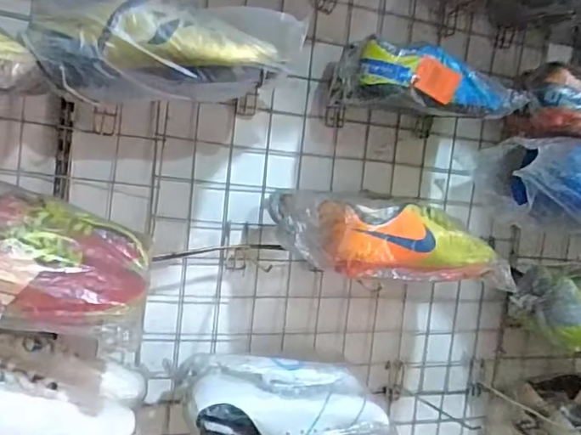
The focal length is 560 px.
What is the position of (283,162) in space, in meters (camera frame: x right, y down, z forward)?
(-0.010, -0.076, 0.771)

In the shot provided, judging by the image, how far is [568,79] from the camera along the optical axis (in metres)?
0.744

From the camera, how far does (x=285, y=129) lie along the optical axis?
2.507 feet

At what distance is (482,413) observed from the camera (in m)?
0.959

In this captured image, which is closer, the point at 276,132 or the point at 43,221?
the point at 43,221

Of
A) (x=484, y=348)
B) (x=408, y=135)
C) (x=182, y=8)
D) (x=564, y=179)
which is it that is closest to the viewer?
(x=182, y=8)

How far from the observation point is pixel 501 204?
31.59 inches

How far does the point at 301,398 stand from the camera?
650 mm

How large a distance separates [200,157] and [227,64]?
22.4 centimetres

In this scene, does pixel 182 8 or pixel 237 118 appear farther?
pixel 237 118

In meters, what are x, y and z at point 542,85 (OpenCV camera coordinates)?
(0.349, -0.183, 0.773)

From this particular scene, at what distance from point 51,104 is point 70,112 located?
23 mm

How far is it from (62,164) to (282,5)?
345 millimetres

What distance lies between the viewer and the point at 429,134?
835 millimetres

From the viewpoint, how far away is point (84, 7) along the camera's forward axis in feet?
1.707

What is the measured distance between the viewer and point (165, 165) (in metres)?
0.715

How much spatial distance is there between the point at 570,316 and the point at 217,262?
1.625 feet

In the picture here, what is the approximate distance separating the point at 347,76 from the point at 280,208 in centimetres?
18.4

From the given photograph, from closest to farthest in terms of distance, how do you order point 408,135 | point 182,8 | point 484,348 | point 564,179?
point 182,8 → point 564,179 → point 408,135 → point 484,348

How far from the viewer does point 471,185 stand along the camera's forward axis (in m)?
0.875

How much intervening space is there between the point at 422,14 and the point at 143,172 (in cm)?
45.0

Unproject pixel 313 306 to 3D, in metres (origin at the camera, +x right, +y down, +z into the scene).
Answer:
(0.033, 0.130, 0.819)

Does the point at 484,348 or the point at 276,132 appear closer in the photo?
the point at 276,132
